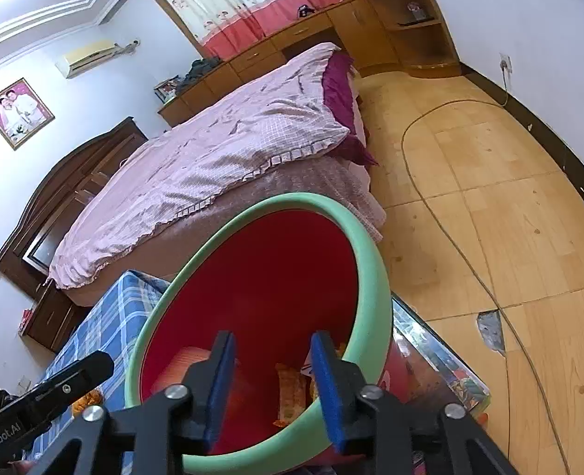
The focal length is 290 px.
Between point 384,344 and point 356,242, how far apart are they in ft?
0.216

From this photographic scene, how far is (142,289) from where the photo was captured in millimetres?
430

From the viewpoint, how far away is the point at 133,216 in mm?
1001

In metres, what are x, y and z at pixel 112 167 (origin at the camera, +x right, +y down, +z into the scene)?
(-1.682, -0.716, 2.278)

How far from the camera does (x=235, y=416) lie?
0.952ft

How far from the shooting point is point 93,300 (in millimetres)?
1383

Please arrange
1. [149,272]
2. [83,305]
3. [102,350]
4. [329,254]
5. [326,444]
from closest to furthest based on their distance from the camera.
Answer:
[326,444]
[329,254]
[102,350]
[149,272]
[83,305]

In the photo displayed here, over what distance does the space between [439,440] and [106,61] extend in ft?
12.957

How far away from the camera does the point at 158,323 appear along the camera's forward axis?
271 millimetres

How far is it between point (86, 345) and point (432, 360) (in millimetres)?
539

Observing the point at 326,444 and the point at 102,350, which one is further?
the point at 102,350

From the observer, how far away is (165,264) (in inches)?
37.23

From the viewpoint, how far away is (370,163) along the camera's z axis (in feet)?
2.239

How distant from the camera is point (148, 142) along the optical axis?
101.35 inches

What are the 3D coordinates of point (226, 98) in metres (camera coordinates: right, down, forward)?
(-0.480, -1.073, 1.959)

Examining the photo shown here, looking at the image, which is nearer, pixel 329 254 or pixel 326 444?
pixel 326 444

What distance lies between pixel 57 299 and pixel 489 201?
7.815 feet

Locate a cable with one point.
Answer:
[469,264]
